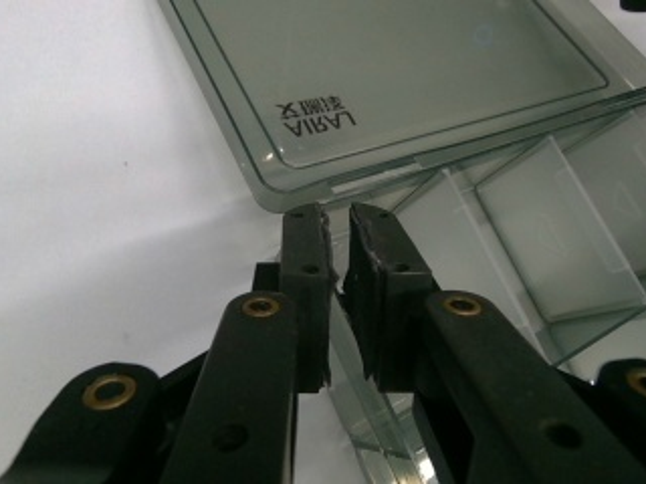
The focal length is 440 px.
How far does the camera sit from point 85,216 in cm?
13.3

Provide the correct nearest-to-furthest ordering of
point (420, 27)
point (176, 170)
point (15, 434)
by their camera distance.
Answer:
point (15, 434) < point (176, 170) < point (420, 27)

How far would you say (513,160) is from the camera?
0.165 m

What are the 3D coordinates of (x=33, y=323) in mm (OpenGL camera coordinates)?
(-81, -23, -119)

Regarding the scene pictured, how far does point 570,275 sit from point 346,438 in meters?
0.098

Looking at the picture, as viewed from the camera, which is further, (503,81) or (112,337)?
(503,81)

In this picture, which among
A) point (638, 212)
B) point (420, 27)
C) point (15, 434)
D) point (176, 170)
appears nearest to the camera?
point (15, 434)

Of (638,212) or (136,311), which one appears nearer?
(136,311)

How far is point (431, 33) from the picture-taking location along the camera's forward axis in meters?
0.208

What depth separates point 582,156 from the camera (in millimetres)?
193

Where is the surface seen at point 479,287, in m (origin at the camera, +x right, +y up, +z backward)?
(0.047, -0.014, -0.133)

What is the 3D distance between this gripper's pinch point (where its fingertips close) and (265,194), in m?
0.029

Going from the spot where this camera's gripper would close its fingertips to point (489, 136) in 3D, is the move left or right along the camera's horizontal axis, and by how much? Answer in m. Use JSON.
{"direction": "right", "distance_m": 0.050}

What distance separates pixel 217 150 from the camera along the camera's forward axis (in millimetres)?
155

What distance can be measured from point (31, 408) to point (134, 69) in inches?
4.52

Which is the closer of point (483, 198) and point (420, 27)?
point (483, 198)

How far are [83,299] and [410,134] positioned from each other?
131 mm

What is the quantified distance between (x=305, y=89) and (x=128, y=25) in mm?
70

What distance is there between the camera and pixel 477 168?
0.177 metres

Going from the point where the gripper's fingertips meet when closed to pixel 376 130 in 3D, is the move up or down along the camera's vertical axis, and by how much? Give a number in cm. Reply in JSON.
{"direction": "up", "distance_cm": 4.5}

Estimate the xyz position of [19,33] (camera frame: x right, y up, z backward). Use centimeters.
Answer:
(-10.4, 7.1, -14.5)

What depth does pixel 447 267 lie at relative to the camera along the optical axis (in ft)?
0.467

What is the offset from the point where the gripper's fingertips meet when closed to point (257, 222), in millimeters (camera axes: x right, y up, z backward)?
(-28, 9, -39)

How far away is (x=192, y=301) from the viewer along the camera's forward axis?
0.136 m

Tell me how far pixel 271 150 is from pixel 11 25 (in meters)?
0.099

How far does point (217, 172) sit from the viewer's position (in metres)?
0.152

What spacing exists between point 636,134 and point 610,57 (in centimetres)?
6.8
